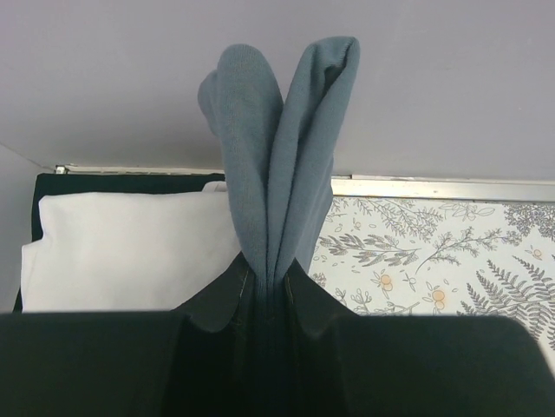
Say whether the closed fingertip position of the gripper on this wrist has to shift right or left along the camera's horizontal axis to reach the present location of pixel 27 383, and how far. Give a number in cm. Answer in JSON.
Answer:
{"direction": "left", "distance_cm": 2.0}

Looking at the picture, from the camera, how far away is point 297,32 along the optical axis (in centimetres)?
20.7

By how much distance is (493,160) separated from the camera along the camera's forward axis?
362 millimetres

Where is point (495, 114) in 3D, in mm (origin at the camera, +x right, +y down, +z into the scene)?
(188, -81, 281)

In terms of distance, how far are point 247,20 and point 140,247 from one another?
0.227 m

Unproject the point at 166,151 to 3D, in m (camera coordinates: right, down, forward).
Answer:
(-0.115, -0.066, 0.377)

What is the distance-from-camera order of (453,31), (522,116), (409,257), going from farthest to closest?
(409,257)
(522,116)
(453,31)

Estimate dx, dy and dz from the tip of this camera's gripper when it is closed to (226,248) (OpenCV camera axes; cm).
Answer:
(-4.0, 1.7, 17.3)

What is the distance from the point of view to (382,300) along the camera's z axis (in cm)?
36.6

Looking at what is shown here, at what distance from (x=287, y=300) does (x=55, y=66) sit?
259 millimetres

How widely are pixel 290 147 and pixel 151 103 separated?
216 mm

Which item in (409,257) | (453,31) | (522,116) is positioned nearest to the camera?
(453,31)

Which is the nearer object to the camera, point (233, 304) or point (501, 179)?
point (233, 304)

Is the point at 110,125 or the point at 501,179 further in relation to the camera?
the point at 501,179

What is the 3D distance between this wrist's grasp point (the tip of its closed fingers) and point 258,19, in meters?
0.140

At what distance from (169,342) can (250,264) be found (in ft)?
0.261

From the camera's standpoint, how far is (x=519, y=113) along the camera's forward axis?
278 mm

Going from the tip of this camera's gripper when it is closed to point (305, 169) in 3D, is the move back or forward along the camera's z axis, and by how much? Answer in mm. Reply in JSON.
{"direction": "back", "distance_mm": 33}

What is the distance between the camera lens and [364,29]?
7.98 inches

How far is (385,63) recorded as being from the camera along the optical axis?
0.756 ft

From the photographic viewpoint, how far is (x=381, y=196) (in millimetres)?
403

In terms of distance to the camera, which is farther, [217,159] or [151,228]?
[217,159]

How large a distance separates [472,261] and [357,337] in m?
0.407

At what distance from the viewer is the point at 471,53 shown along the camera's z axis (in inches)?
8.54

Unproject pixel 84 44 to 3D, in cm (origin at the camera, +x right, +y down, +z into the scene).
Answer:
(-12.3, -11.0, 22.3)

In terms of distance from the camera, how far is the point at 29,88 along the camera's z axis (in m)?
0.271

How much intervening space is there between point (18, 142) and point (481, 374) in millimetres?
452
